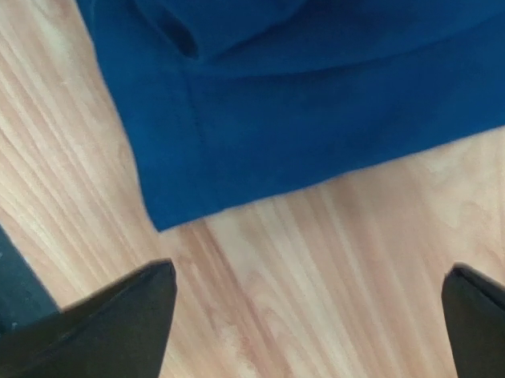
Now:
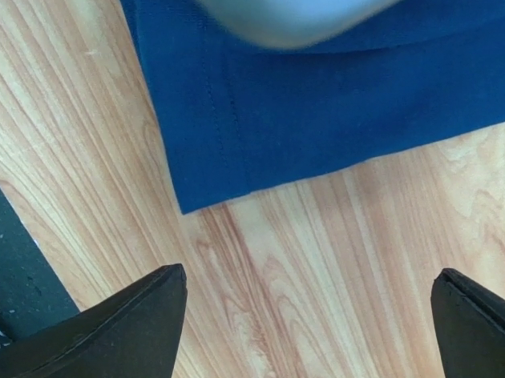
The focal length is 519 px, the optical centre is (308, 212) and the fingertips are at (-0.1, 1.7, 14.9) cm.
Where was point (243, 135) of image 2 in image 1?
[212, 155]
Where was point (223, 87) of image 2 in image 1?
[189, 110]
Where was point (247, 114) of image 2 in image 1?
[213, 135]
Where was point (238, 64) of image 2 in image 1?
[202, 88]
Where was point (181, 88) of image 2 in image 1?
[147, 112]
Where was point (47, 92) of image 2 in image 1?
[28, 121]
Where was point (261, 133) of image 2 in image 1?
[229, 153]
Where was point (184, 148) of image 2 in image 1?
[155, 168]
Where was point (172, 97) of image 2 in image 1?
[140, 120]
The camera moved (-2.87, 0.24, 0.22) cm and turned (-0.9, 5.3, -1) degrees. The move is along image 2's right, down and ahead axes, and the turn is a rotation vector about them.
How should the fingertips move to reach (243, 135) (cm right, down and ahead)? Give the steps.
In image 1: (212, 155)
Lens distortion: small
Corrected for the turn = (212, 155) rotated by (0.9, -5.3, 1) degrees = (162, 143)
Disparity in x = 162 - 243 = -81 px
Pixels from centre = 162 - 308 = -146 px
Depth = (focal length × move right - pixels from centre × move ahead) / disparity = (519 × (-2.87) - (-146) × 0.22) / (-81) = (-1489.53 - (-32.12)) / (-81) = -1457.41 / (-81) = 18.0 cm
Right of the camera = (x - centre x) × depth / focal length = (243 - 308) × 18.0 / 519 = -2.3 cm
Down from the camera = (y - centre y) × depth / focal length = (135 - 212) × 18.0 / 519 = -2.7 cm
Offset = (right, down, depth) - fingertips = (-2.3, -2.7, 18.0) - (-0.1, 1.7, 14.9) = (-2.2, -4.4, 3.1) cm
Would closing now pinch that exact spot? no
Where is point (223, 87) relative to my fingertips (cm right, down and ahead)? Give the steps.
In image 1: (189, 110)
Lens distortion: small
Corrected for the turn = (189, 110) rotated by (0.9, -5.3, 1) degrees = (139, 96)
Disparity in x = 139 - 223 = -84 px
Pixels from centre = 139 - 308 = -169 px
Depth = (focal length × move right - pixels from centre × move ahead) / disparity = (519 × (-2.87) - (-169) × 0.22) / (-84) = (-1489.53 - (-37.18)) / (-84) = -1452.35 / (-84) = 17.3 cm
Right of the camera = (x - centre x) × depth / focal length = (223 - 308) × 17.3 / 519 = -2.8 cm
Down from the camera = (y - centre y) × depth / focal length = (87 - 212) × 17.3 / 519 = -4.2 cm
Offset = (right, down, depth) - fingertips = (-2.8, -4.2, 17.3) - (-0.1, 1.7, 14.9) = (-2.7, -5.9, 2.4) cm
Would closing now pinch that exact spot? no
